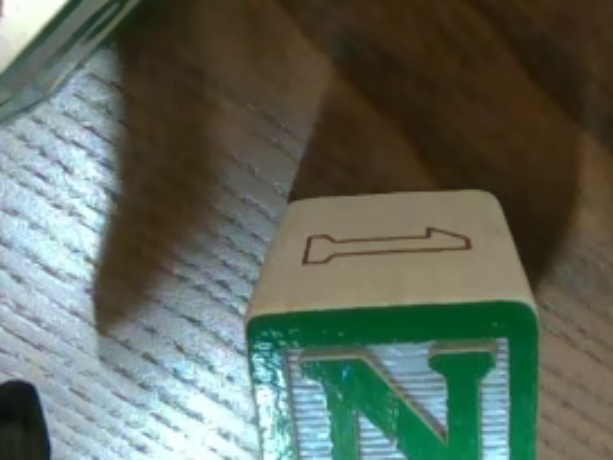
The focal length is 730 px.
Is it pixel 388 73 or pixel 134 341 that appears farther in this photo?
pixel 134 341

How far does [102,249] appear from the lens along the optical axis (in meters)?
0.11

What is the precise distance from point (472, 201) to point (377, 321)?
2.8 cm

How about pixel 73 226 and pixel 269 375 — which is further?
pixel 73 226

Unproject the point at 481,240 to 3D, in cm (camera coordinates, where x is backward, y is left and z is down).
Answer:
(-8.4, -2.0, 0.1)

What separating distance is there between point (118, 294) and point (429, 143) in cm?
5.0

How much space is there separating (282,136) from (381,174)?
0.047 feet

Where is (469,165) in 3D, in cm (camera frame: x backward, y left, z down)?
(-9.7, -2.2, -0.9)

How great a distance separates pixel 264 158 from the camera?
0.10 m

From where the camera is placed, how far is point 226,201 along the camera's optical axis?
10.3cm

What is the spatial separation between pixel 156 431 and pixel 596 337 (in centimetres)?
6.9

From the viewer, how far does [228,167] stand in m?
0.10

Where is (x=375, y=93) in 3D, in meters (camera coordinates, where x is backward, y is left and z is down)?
(-0.094, -0.009, -0.018)

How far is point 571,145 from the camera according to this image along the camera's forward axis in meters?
0.09

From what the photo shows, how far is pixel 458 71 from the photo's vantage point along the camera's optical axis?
0.09m

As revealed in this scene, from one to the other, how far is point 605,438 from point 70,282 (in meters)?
0.08

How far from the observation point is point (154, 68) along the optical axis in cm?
9.6

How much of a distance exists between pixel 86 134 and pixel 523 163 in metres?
0.06

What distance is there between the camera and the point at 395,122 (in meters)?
0.10

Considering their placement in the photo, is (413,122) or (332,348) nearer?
(332,348)

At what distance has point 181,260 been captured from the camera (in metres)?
0.11
